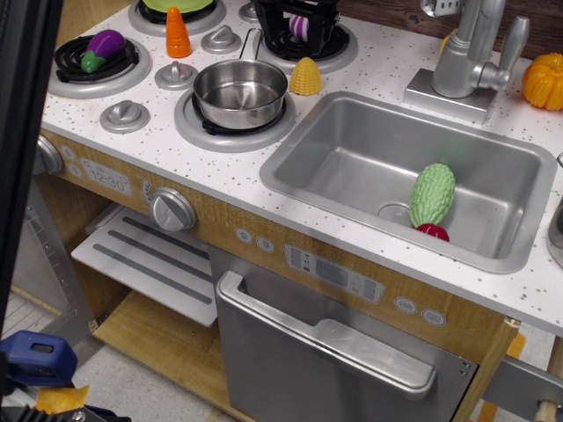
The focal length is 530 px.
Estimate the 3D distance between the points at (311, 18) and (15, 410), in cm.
42.8
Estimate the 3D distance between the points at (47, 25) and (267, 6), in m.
0.38
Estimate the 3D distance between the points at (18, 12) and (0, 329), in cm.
12.5
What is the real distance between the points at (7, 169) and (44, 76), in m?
0.04
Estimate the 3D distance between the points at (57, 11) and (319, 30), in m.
0.37
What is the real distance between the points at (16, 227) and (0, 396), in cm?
7.0
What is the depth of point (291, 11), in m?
0.56
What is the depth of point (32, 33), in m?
0.20
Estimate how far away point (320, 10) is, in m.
0.53
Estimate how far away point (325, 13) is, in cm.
53.1
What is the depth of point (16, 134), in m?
0.21
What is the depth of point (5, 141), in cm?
20.2
